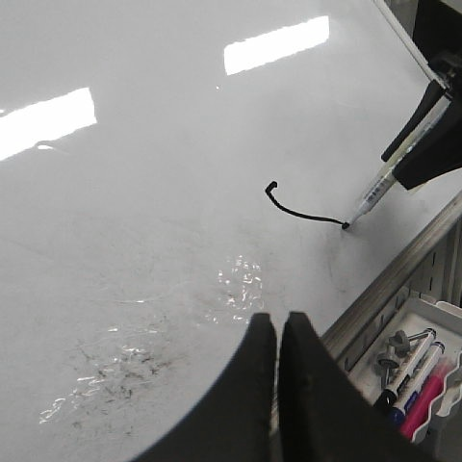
- To get my fingers lined up with the marker located at (402,406), which way and how far do I move sideways? (Unit: centimeters) No need to be exact.
- Estimate: 13cm to the right.
- Compute the distance along the gripper's forward axis from the finger tips to the marker located at (402,406). (Unit: centimeters) No need to be exact.
- About 28cm, forward only.
